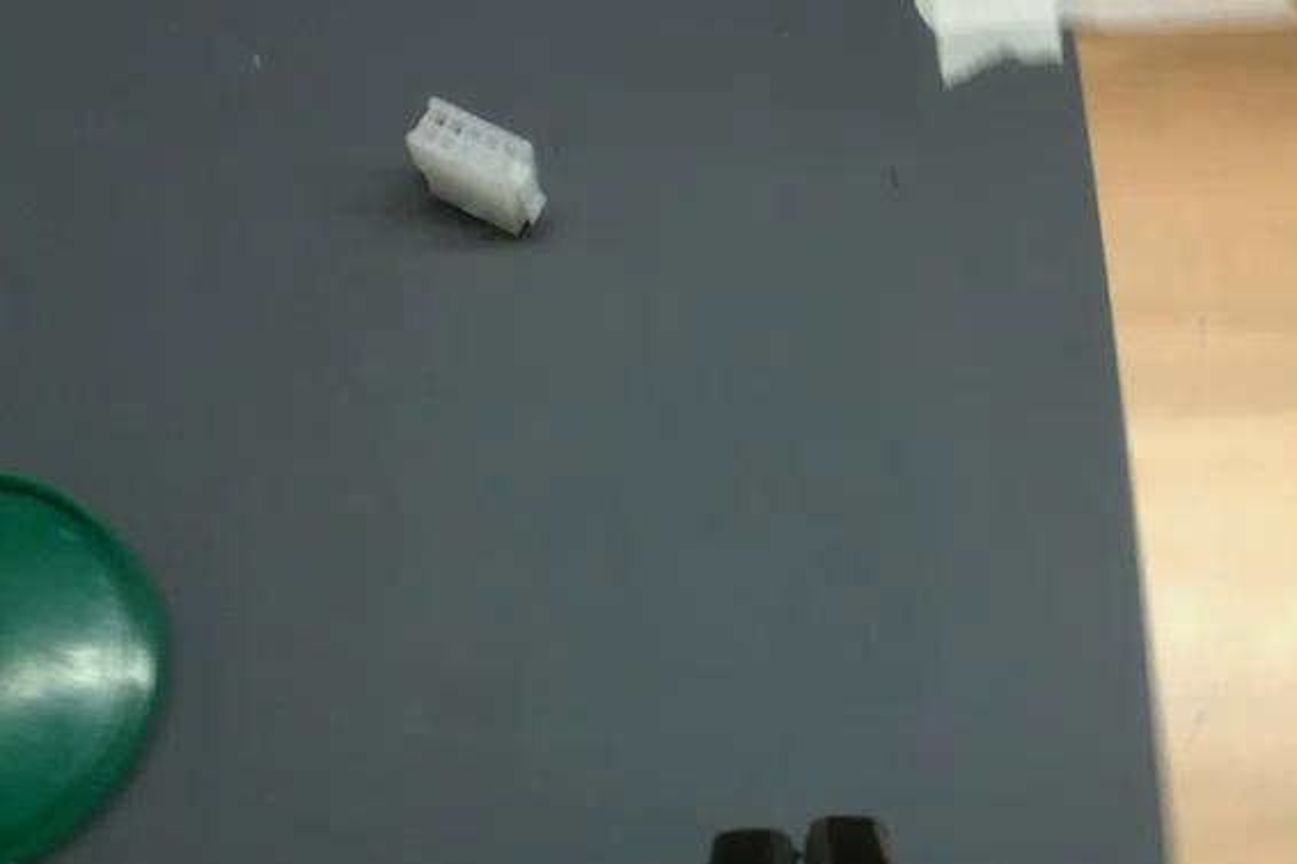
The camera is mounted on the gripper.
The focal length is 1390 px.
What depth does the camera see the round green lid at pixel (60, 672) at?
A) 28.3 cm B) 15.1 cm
A)
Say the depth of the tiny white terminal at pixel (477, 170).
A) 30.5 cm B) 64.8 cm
A)
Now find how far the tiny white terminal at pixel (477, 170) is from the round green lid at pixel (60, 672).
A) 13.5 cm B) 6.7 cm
A)
